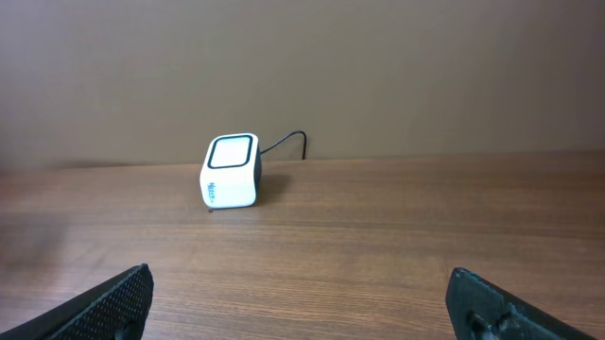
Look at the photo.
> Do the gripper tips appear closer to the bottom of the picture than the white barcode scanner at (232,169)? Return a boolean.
True.
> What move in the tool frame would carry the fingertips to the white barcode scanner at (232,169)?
Left 110 millimeters, then down 133 millimeters, then forward 372 millimeters.
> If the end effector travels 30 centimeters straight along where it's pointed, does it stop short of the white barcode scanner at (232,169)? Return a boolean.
True
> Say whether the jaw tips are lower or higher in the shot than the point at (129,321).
Higher.
